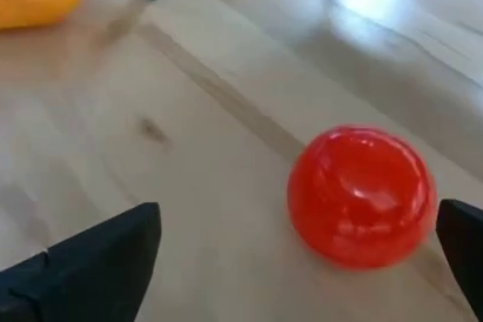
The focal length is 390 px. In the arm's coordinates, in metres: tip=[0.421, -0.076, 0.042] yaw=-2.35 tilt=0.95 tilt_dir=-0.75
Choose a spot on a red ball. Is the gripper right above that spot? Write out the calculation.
Red ball: pixel (360, 196)
Spot straight below the gripper: (304, 276)
Gap right in the picture ≈ 0.018 m
Gap up in the picture ≈ 0.015 m
Picture right, in the arm's axes = (cos(yaw), sin(yaw)) = (cos(-2.35), sin(-2.35)) = (-0.703, -0.711)
Picture up, in the arm's axes = (-sin(yaw), cos(yaw)) = (0.711, -0.703)
Move = gap right × picture right + gap up × picture up = 0.018 × (-0.703, -0.711) + 0.015 × (0.711, -0.703) = (-0.002, -0.023) m
New position = tip + move = (0.421, -0.076) + (-0.002, -0.023) = (0.419, -0.099) m
Distance to move = √((-0.002)² + (-0.023)²) = 0.023 m
Lined up (within 0.02 m)? 0.023 ≥ 0.02, so no
